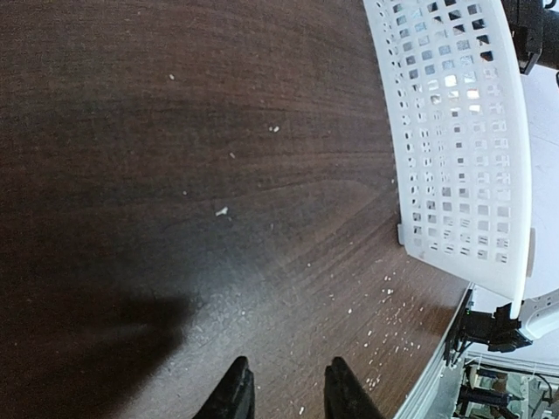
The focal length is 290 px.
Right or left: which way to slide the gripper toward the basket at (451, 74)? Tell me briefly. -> The basket at (451, 74) lies to the gripper's right.
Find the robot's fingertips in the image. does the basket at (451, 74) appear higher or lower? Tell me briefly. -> In the image, the basket at (451, 74) appears higher than the robot's fingertips.
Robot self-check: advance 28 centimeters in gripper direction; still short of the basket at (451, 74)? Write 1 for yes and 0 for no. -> 0
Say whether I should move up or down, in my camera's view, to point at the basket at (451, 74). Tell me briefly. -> In image space, the end effector points at the basket at (451, 74) after moving up.
